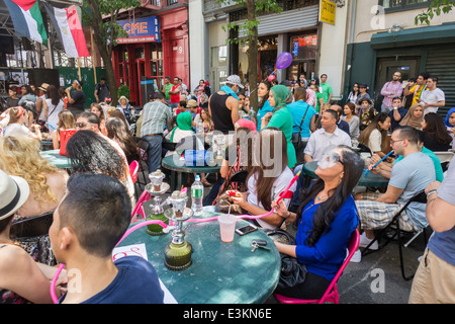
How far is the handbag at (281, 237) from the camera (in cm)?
241.8
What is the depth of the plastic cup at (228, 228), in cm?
203.1
